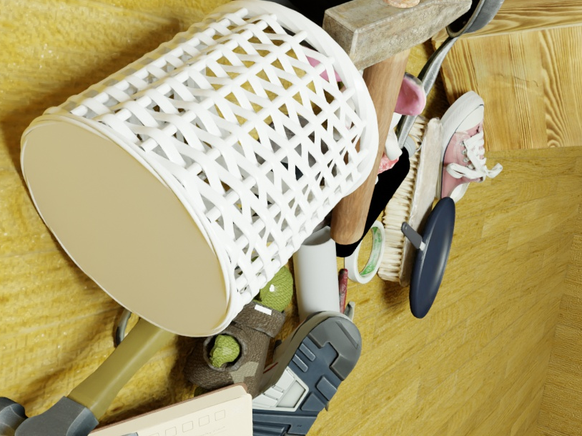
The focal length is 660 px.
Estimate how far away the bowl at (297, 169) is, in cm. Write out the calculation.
Edges: (323, 122), (322, 227)
Actual size across the view ≈ 11.8 cm
Size in the image = sqrt((323 - 322)^2 + (227 - 122)^2) = 105 px
Depth = focal length * actual size / size in the image = 660 * 11.8 / 105 = 74.2 cm
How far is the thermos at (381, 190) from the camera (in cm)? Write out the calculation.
Edges: (413, 142), (339, 257)
Actual size across the view ≈ 18.5 cm
Size in the image = sqrt((413 - 339)^2 + (257 - 142)^2) = 137 px
Depth = focal length * actual size / size in the image = 660 * 18.5 / 137 = 89.1 cm
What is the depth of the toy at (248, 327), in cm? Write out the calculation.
Edges: (186, 379), (293, 281)
Actual size across the view ≈ 14.5 cm
Size in the image = sqrt((293 - 186)^2 + (379 - 281)^2) = 145 px
Depth = focal length * actual size / size in the image = 660 * 14.5 / 145 = 66.0 cm
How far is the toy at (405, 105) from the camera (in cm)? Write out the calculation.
Edges: (309, 56), (383, 172)
Actual size across the view ≈ 15.9 cm
Size in the image = sqrt((383 - 309)^2 + (172 - 56)^2) = 138 px
Depth = focal length * actual size / size in the image = 660 * 15.9 / 138 = 76.0 cm
